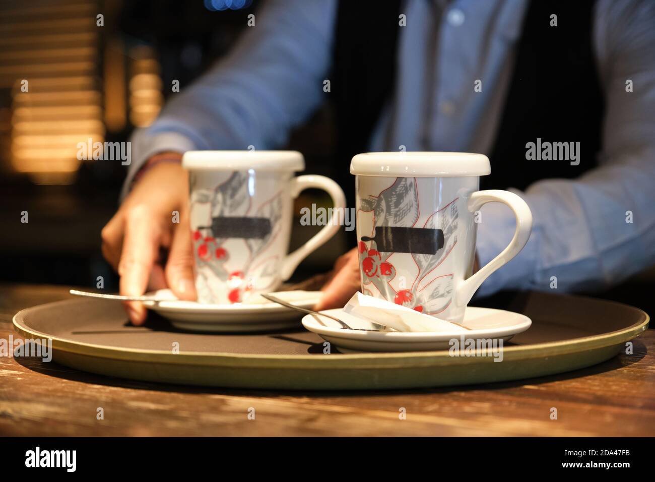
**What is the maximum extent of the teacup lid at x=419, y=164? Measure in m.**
0.089 m

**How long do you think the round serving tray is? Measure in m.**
0.379 m

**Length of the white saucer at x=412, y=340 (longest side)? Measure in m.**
0.138 m

